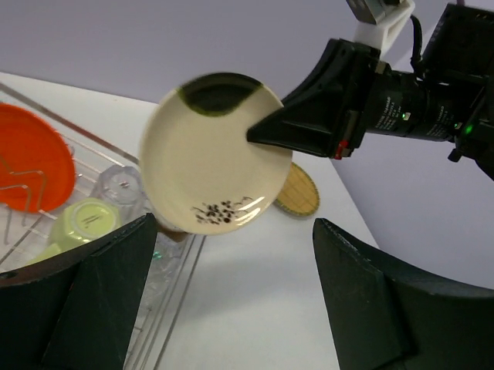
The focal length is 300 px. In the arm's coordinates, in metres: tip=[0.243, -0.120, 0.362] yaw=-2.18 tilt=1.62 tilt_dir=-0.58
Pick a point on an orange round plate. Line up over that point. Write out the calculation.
Orange round plate: at (36, 163)
Where the gripper would land: (99, 365)
Gap right in the picture: about -0.164 m
Gap up in the picture: about 0.202 m
Picture right, in the arm's axes = (cos(yaw), sin(yaw)) = (cos(-2.18), sin(-2.18)) = (-0.572, -0.820)
Picture up, in the arm's axes = (-sin(yaw), cos(yaw)) = (0.820, -0.572)
Move = gap right * picture right + gap up * picture up = -0.164 * (-0.572, -0.820) + 0.202 * (0.820, -0.572) = (0.259, 0.019) m
New position = tip + move = (0.243, -0.120) + (0.259, 0.019) = (0.502, -0.101) m
Length of the move = sqrt(0.259^2 + 0.019^2) = 0.260 m
Lined up to begin with (within 0.02 m)? 0.260 >= 0.02, so no
